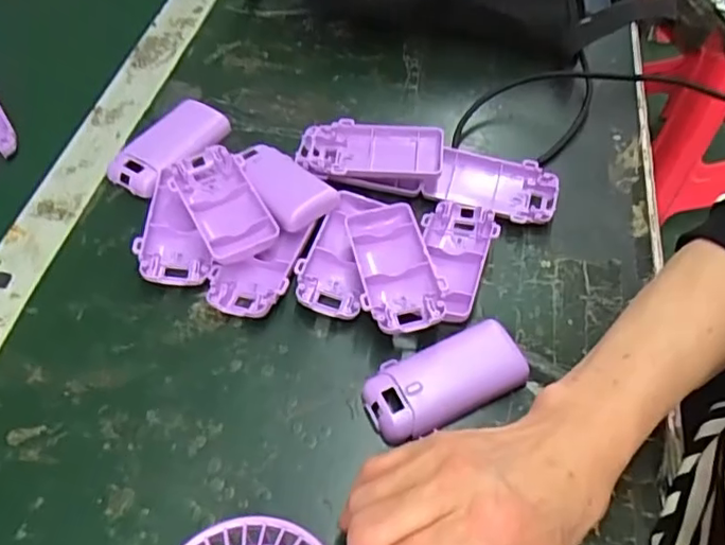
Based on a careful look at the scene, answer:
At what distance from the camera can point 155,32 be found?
1.837ft

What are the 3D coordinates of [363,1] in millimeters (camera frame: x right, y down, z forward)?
(1, -236, 534)

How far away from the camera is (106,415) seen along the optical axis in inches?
13.79

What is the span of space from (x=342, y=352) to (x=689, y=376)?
0.621 feet

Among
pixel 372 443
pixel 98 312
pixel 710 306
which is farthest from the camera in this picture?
pixel 98 312

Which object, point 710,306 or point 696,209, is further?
point 696,209

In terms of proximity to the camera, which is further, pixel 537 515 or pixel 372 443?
pixel 372 443

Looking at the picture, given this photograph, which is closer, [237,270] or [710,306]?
[710,306]

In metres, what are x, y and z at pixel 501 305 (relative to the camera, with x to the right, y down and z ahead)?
(0.090, 0.022, 0.395)

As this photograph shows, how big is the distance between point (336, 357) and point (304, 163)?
151 mm

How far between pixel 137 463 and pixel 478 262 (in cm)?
23.2

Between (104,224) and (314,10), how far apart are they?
0.975ft

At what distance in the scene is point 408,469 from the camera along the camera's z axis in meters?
0.27

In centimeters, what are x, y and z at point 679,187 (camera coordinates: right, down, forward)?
(67.8, -18.2, 127.9)

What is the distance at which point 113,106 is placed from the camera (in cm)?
50.1

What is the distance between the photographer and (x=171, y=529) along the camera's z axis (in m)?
0.31

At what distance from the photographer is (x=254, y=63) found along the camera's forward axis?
0.54m

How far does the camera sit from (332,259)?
0.40 m

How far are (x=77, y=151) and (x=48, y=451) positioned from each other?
236mm

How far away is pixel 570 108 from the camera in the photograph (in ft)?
1.72

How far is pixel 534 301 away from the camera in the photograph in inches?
15.62

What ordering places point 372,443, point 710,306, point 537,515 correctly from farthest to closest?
point 372,443
point 710,306
point 537,515

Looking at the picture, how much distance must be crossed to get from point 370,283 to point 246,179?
4.58 inches
